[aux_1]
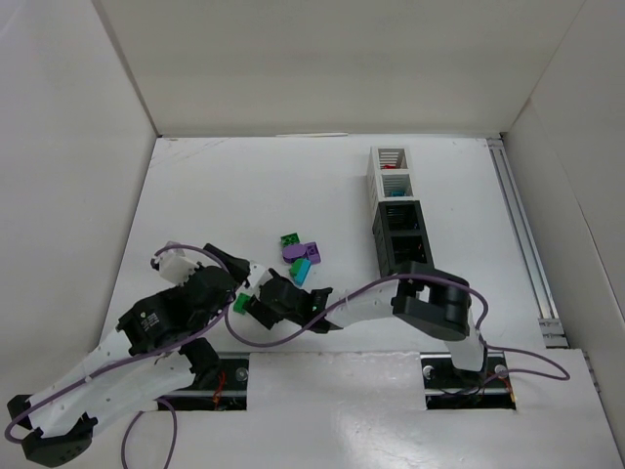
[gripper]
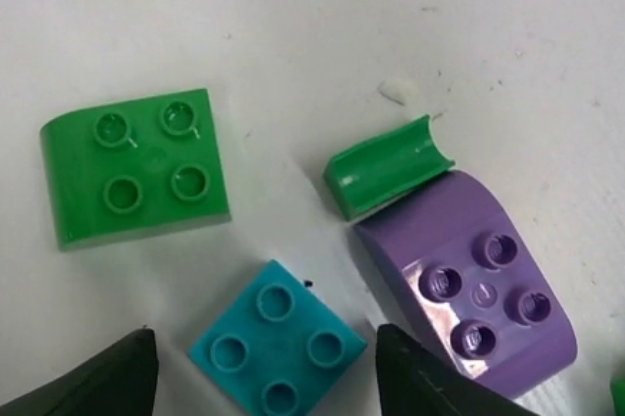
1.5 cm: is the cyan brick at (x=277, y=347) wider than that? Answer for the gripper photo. Yes
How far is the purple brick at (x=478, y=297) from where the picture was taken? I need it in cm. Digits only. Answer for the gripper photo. 13.7
